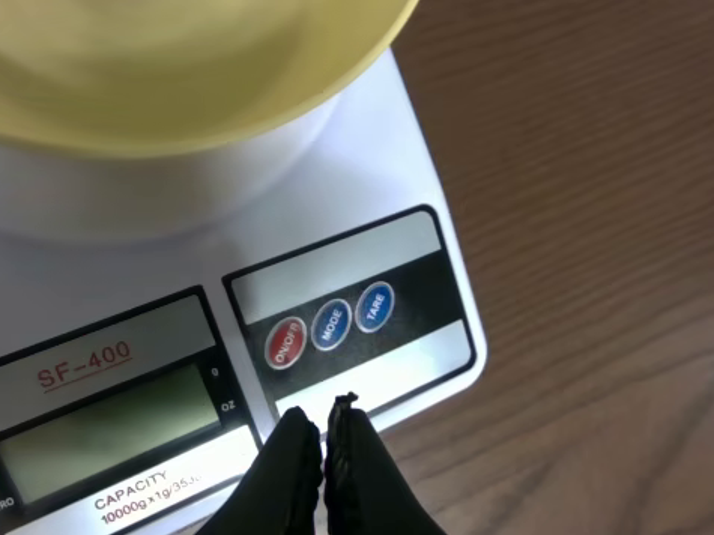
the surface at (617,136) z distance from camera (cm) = 20.6
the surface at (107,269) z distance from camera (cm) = 12.1
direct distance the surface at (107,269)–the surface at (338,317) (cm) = 6.4
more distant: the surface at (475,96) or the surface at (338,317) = surface at (475,96)
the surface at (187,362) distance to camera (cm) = 12.8
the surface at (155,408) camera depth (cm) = 12.6
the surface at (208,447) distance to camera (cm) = 13.2
